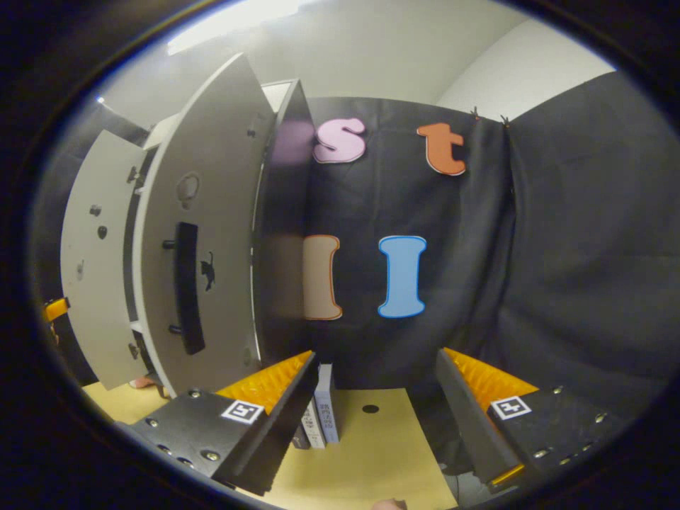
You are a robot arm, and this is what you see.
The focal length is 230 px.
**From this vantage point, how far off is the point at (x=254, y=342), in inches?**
15.8

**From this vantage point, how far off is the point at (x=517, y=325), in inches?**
23.4

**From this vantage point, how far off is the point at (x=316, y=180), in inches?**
29.4

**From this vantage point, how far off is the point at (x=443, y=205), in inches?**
28.2

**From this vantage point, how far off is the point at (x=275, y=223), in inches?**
18.8

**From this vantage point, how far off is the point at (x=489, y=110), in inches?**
31.8

